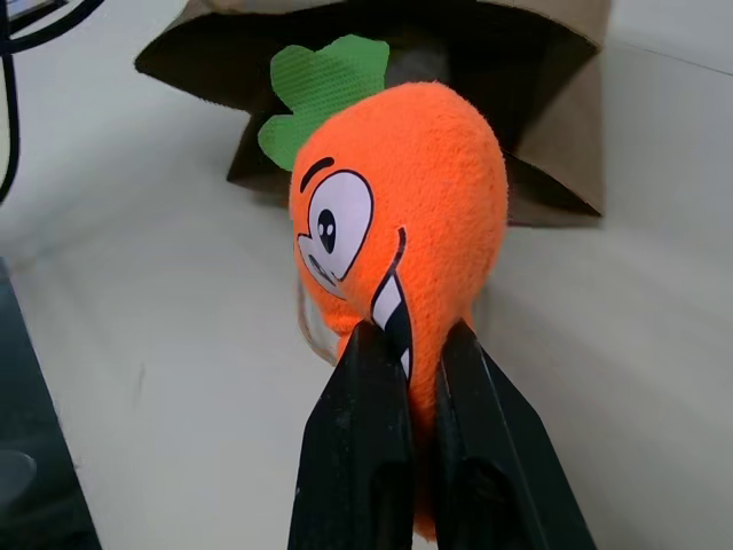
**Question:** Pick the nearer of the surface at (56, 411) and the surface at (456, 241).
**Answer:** the surface at (456, 241)

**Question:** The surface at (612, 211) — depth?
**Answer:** approximately 0.215 meters

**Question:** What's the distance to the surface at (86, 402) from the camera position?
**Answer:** approximately 0.227 meters

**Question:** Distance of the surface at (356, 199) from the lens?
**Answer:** approximately 0.085 meters

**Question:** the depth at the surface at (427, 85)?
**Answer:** approximately 0.088 meters

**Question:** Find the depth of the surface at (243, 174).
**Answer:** approximately 0.277 meters

